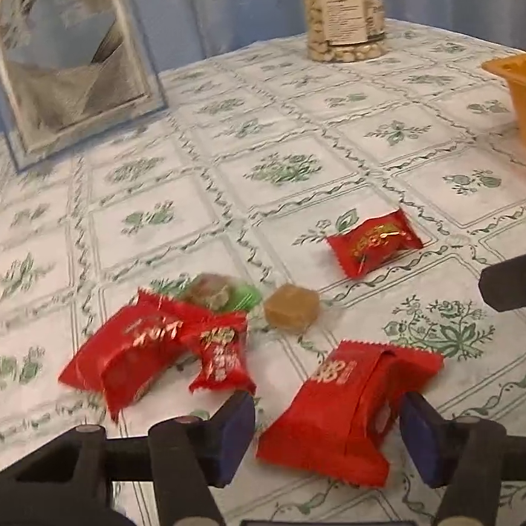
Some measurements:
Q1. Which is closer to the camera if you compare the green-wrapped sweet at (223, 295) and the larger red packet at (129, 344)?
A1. The larger red packet is closer.

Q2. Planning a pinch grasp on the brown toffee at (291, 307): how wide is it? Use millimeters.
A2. 26 millimeters

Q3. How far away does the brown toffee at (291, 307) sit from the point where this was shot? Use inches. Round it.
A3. Close to 8 inches.

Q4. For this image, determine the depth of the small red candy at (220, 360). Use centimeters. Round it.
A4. Estimated at 18 centimeters.

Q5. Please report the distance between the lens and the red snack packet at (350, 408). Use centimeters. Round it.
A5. Approximately 14 centimeters.

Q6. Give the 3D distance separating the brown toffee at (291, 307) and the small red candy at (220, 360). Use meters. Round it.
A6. Somewhere around 0.04 meters.

